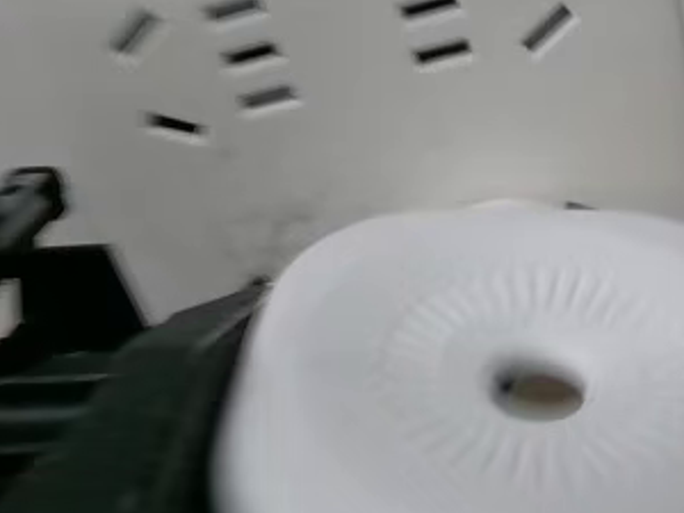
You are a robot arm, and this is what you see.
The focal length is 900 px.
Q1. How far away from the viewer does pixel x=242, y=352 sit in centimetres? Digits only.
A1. 8.7

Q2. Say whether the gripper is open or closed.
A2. Can't tell from this view

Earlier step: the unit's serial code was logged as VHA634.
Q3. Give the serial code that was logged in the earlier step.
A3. VHA634

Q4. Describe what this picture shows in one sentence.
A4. A blurry close-up shows a rounded white plastic object with a central hole and radial ridges, next to dark gripper parts and in front of a pale surface with dark slots like those of power sockets.

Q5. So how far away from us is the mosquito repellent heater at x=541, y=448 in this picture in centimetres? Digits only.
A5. 7.1

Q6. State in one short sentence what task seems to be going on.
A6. The robot seems to be handling a white plastic device near a socket panel, possibly to plug it in or unplug it.

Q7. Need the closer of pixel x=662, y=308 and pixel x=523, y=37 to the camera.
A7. pixel x=662, y=308

